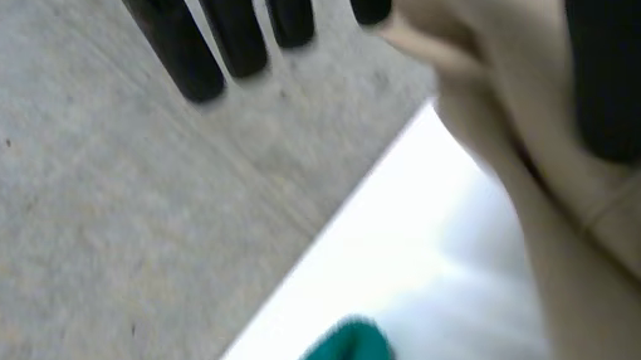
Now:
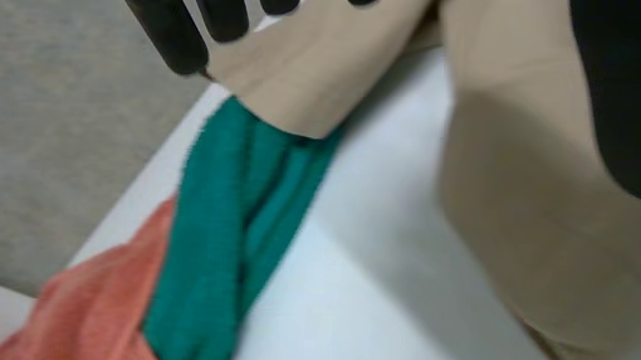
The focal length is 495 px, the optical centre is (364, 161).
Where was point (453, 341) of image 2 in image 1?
out of view
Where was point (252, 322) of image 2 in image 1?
out of view
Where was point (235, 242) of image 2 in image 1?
out of view
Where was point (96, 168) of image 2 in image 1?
out of view
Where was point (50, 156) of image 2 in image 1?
out of view
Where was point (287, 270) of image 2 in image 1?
out of view
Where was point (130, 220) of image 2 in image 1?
out of view
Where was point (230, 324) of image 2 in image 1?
out of view
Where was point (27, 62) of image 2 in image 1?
out of view
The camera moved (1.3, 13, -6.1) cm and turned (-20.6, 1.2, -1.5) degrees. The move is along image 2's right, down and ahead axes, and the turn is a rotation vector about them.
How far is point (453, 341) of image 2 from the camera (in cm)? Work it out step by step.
Match in image 1: out of view, so can't triangulate
Depth by eye ~ 23.4 cm
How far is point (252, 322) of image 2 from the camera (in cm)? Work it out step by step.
Match in image 1: out of view, so can't triangulate
Depth by eye ~ 30.8 cm
